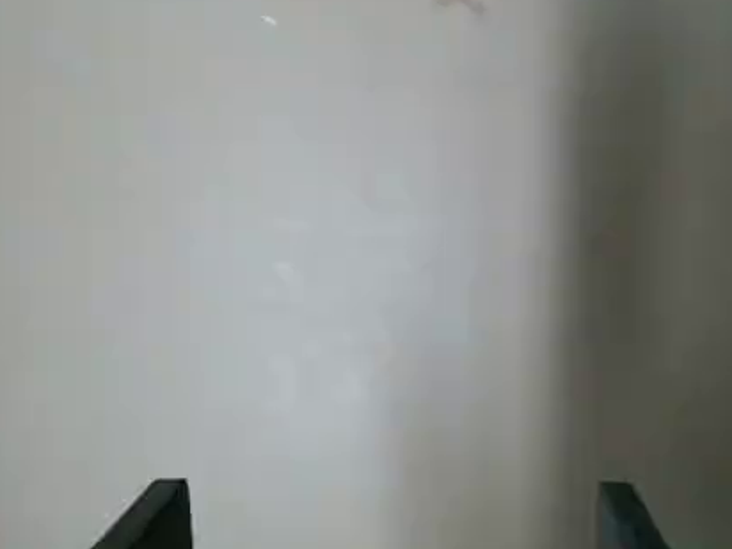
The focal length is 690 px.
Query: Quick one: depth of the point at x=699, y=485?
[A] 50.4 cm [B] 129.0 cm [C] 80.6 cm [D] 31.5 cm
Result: A
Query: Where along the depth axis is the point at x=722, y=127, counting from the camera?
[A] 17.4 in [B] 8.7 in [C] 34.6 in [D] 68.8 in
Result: A
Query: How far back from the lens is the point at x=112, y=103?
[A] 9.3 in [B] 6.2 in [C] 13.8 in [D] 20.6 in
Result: D
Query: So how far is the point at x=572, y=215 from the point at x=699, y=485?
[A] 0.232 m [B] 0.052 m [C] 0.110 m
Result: A
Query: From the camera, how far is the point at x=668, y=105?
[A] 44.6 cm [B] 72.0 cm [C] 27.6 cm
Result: A
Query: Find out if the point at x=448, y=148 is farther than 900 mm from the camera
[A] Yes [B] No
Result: B
